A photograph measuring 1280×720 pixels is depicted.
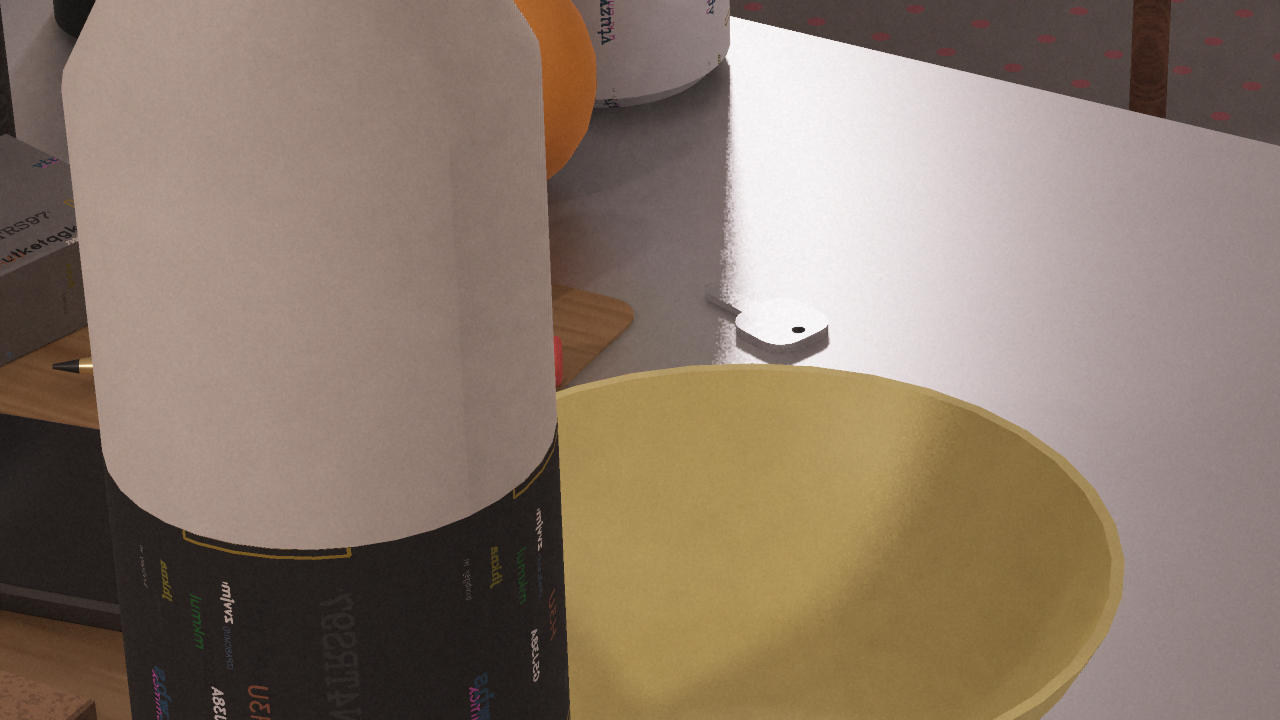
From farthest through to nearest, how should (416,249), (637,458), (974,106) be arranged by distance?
1. (974,106)
2. (637,458)
3. (416,249)

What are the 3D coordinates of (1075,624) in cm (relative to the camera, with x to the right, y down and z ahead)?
(10.1, 6.2, 90.4)

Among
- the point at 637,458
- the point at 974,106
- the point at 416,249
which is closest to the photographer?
the point at 416,249

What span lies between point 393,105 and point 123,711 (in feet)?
0.98

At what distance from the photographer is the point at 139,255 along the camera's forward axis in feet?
2.28

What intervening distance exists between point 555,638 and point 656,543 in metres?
0.21

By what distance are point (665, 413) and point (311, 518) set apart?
277mm

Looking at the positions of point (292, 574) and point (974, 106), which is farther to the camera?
point (974, 106)

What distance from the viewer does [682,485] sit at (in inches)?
38.53

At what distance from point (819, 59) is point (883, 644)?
0.34 m

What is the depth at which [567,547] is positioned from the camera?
3.166 feet

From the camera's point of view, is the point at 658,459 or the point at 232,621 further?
the point at 658,459

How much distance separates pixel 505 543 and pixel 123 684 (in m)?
0.24

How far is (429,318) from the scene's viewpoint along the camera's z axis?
69.8cm

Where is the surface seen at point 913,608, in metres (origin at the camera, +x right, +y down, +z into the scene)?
(0.067, 0.061, 0.954)

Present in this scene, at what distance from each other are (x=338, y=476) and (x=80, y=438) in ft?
1.11

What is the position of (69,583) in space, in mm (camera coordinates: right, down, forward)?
(-143, 56, 972)

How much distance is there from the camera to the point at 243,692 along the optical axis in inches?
28.92

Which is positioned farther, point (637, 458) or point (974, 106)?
point (974, 106)

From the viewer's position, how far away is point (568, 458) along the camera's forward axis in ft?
3.19

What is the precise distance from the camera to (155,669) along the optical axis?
2.454ft

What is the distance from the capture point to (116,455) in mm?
731

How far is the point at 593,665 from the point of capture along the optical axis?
944 millimetres
